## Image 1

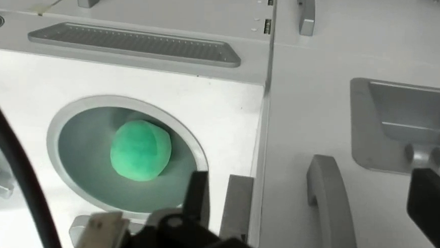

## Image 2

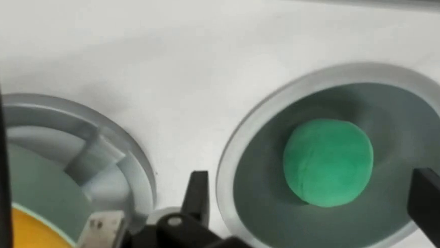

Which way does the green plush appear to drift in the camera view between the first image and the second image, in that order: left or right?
right
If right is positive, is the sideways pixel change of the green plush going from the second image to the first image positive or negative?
negative
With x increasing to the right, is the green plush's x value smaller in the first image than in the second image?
yes
